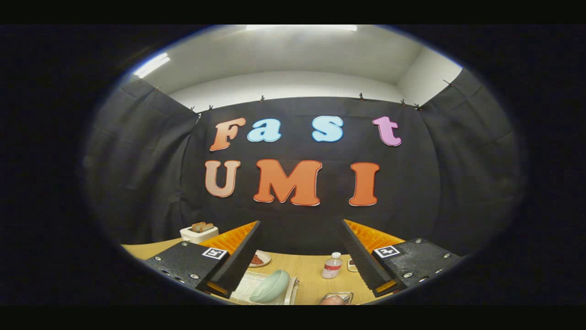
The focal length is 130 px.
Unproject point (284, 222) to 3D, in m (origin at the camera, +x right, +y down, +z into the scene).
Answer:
(-0.047, 0.176, 0.582)

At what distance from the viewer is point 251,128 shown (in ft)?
2.121

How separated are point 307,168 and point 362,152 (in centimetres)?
28.3

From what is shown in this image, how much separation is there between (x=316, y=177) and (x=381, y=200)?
0.348 metres

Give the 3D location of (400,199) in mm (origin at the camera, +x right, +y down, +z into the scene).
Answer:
(557, 79, 497)

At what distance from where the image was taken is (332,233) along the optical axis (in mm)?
548

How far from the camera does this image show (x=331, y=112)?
23.08 inches

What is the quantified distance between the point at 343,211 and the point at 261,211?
0.388m

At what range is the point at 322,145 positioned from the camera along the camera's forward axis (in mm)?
580

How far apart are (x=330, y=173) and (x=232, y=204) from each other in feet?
1.700

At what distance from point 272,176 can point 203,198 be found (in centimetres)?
50.0

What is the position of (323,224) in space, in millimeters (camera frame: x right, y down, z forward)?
(135, 183, 558)

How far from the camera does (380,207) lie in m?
0.519

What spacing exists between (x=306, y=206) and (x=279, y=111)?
0.523 meters

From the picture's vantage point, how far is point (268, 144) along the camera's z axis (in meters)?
0.621

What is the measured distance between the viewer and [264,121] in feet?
2.095

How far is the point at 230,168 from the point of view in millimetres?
643

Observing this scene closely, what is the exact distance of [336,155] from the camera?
0.567 metres
